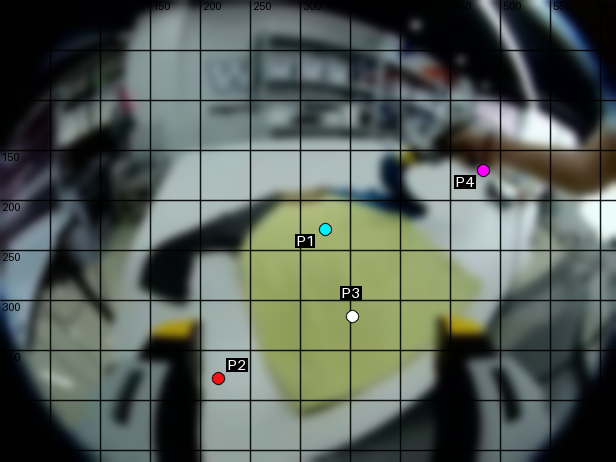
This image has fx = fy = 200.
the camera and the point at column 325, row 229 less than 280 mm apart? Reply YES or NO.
NO
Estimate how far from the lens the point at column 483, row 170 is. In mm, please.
1241 mm
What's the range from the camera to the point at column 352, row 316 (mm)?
241 mm
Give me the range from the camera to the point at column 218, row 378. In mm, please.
160 mm
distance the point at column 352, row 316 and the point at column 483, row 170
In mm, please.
1846 mm
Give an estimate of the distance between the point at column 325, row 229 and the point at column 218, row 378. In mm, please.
305 mm
